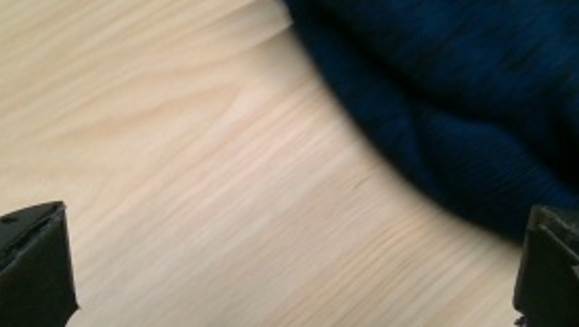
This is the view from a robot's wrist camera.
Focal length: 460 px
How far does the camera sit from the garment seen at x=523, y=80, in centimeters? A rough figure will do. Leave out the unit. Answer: 15
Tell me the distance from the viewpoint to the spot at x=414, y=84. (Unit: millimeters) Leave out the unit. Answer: 164
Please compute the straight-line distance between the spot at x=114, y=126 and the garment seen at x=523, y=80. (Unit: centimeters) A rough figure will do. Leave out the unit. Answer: 14
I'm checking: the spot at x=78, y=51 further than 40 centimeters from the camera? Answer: No
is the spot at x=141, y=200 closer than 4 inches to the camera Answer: No
